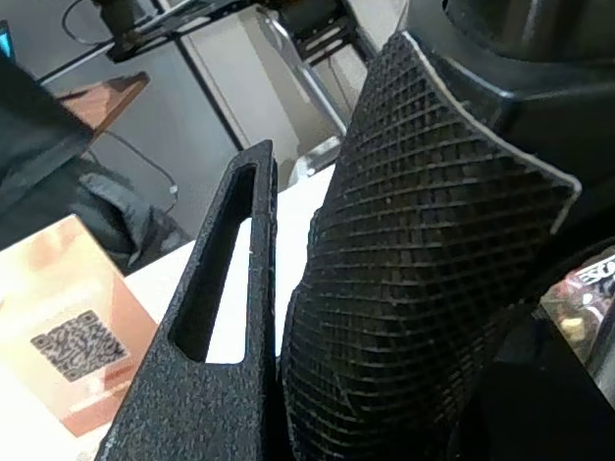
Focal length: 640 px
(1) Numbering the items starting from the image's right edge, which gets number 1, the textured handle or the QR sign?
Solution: The textured handle
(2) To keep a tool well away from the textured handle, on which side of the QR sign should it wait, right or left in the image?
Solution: Left
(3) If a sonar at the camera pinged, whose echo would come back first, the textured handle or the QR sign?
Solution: The textured handle
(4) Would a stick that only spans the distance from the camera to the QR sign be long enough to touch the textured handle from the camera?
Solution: Yes
